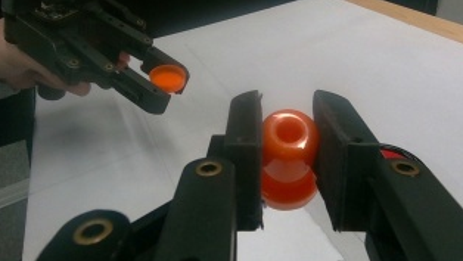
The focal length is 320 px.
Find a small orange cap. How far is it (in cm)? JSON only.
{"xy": [167, 75], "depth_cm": 24.5}
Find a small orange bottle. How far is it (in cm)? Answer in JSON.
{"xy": [291, 131], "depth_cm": 8.7}
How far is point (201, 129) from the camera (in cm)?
31.5
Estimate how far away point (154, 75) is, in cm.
24.3
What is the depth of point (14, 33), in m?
0.22
